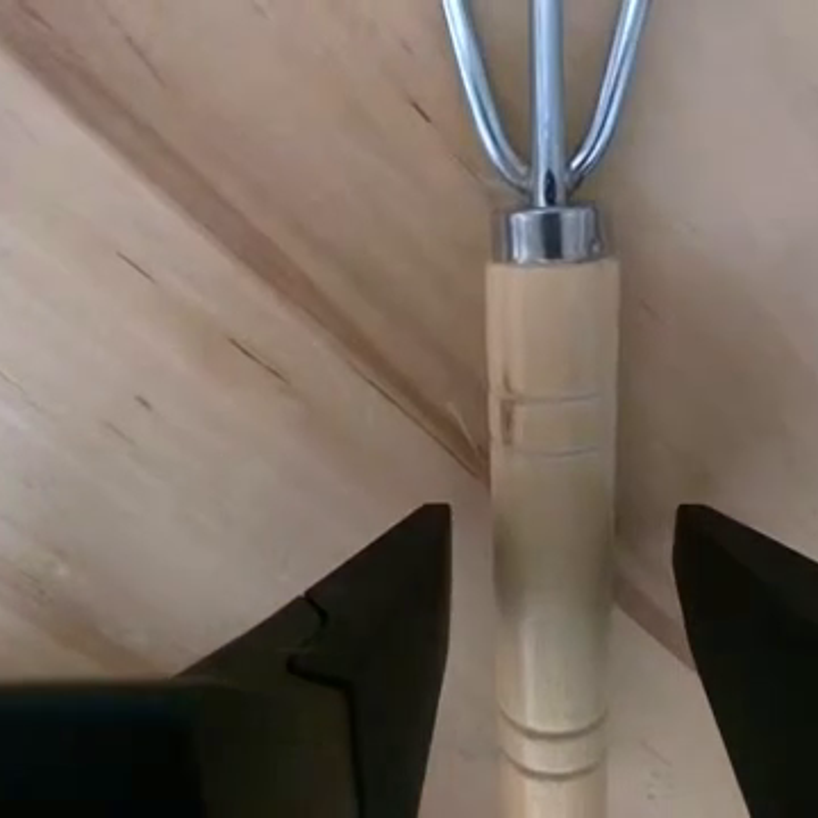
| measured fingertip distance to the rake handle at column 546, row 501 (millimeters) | 14 |
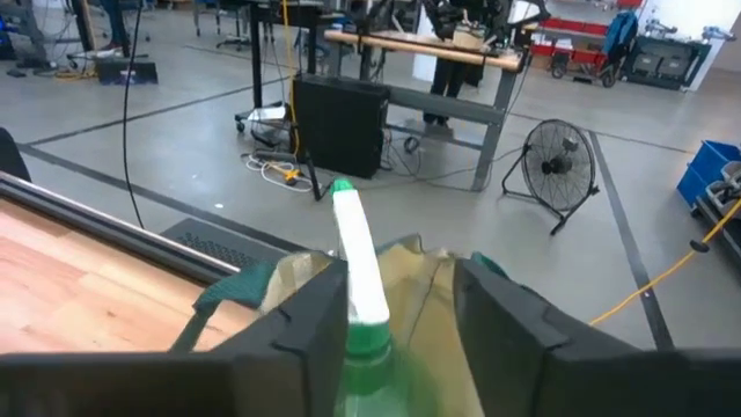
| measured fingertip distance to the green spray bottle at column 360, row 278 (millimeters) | 69 |
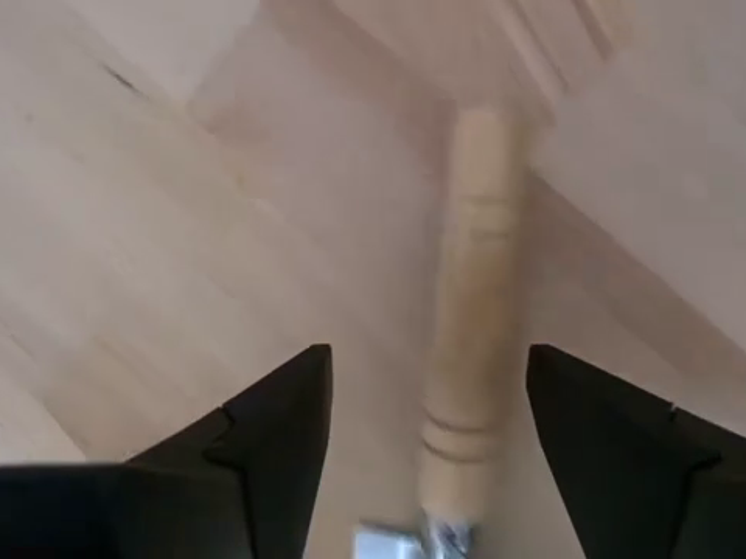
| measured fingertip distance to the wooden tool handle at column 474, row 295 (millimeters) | 26 |
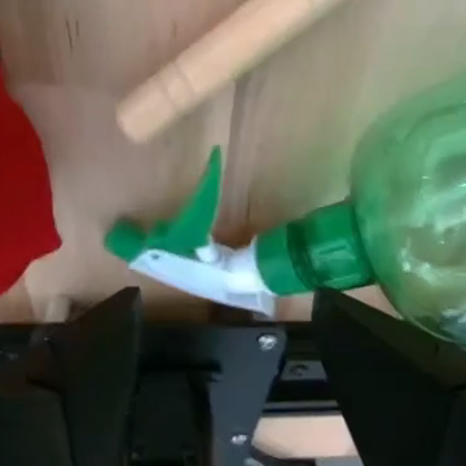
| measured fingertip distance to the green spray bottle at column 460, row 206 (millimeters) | 71 |
